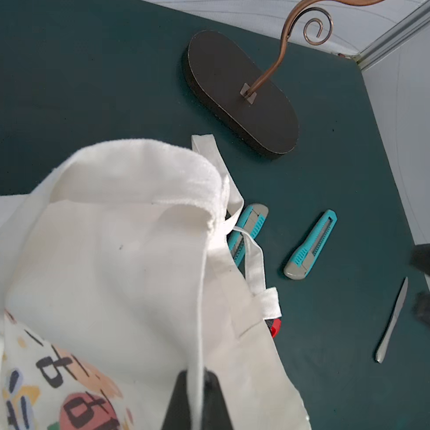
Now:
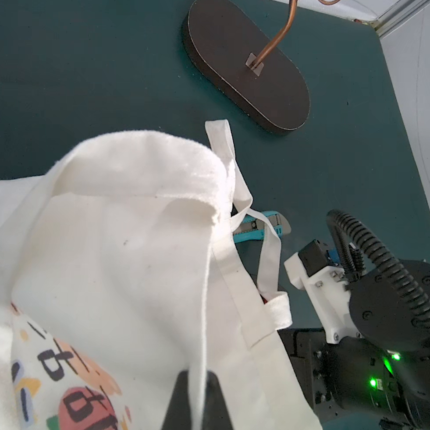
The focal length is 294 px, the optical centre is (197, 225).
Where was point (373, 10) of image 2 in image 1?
[355, 46]
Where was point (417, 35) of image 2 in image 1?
[395, 69]
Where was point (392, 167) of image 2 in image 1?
[374, 189]
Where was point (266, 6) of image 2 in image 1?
[259, 41]
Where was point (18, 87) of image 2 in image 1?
[32, 111]
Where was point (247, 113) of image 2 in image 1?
[242, 138]
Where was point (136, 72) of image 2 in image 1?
[140, 99]
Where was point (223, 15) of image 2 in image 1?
[220, 49]
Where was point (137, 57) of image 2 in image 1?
[141, 85]
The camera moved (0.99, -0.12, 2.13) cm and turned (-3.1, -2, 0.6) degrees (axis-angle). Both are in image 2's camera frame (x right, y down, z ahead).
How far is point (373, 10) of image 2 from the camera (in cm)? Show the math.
In image 1: (355, 46)
Lens distortion: small, but non-square pixels can throw off triangulation
Depth by eye: about 61.7 cm
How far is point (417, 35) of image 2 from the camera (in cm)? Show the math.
In image 1: (395, 69)
Lens distortion: small, but non-square pixels can throw off triangulation
Depth by eye: about 59.2 cm
